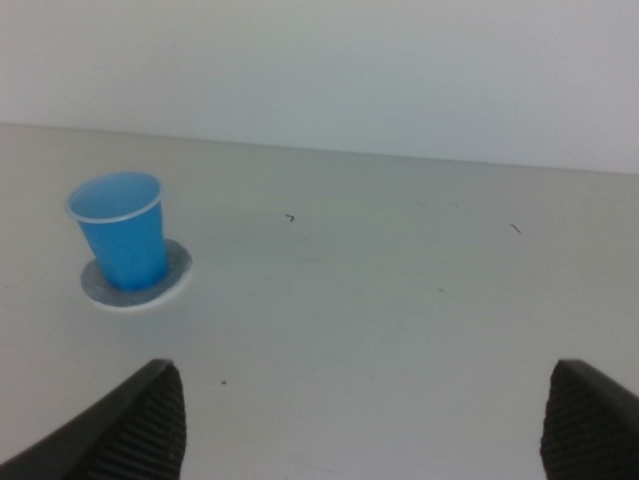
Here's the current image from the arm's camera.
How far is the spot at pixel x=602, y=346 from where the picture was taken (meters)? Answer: about 0.424 m
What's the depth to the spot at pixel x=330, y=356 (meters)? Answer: about 0.425 m
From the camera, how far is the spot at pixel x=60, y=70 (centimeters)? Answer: about 69.6 cm
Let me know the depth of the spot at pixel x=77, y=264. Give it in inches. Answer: about 20.7 in
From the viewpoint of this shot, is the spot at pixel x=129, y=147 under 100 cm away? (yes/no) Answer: yes
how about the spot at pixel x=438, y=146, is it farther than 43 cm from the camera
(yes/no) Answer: yes
